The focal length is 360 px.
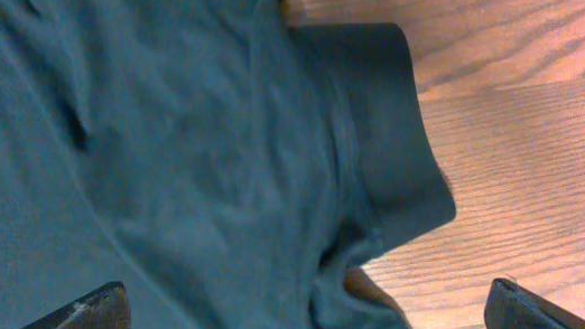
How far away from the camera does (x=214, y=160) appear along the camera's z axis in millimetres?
278

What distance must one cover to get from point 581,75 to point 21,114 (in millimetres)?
428

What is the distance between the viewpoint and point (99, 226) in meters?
0.285

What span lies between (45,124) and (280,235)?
199 mm

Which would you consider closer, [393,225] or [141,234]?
[393,225]

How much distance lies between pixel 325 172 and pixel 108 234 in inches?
6.78

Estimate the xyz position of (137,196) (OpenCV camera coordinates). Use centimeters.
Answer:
(-11.8, 2.5, 28.0)

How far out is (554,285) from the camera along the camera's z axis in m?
0.274

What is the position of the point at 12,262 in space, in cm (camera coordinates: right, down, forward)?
(-22.0, 7.7, 28.8)

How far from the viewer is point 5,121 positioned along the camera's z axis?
28.5cm

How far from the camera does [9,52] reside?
0.930 feet

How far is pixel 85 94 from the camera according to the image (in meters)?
0.281

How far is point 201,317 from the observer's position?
0.282m

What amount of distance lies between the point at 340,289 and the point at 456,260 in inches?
3.82

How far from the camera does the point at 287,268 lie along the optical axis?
278 millimetres

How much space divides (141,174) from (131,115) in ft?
0.147

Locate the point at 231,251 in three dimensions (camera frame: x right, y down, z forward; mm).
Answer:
(-47, 67, 280)

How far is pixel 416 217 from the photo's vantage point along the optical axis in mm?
262
